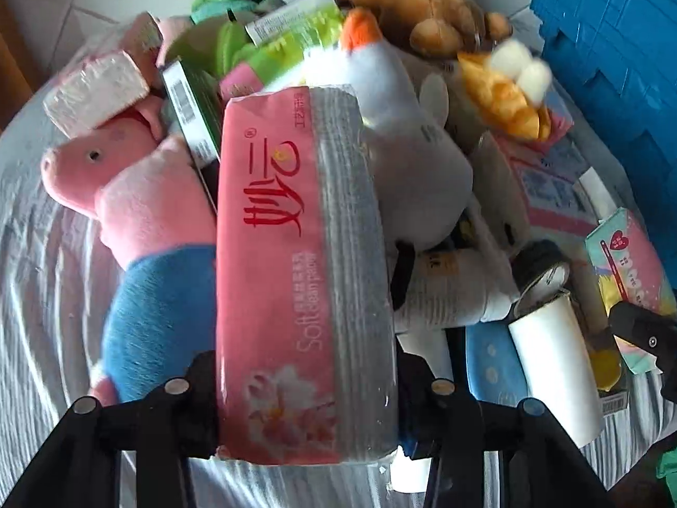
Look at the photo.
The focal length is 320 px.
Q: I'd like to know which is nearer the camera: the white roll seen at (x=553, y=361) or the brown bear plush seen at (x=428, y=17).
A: white roll
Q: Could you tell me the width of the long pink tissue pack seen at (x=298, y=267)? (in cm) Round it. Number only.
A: 5
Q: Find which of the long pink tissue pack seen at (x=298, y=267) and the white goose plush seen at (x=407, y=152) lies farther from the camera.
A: white goose plush
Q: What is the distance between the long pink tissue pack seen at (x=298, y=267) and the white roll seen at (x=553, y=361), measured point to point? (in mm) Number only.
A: 169
